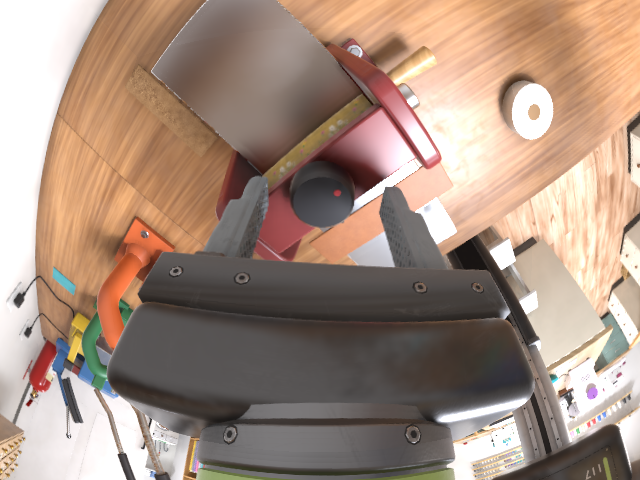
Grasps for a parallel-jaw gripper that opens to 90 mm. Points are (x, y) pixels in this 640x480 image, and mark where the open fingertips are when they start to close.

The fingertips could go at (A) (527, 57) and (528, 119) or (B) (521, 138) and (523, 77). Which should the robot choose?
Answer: B

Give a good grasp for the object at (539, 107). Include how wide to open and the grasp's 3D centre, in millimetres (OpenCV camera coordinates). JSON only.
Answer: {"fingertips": [[516, 136], [532, 78]], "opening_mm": 90, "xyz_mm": [283, -182, 265]}

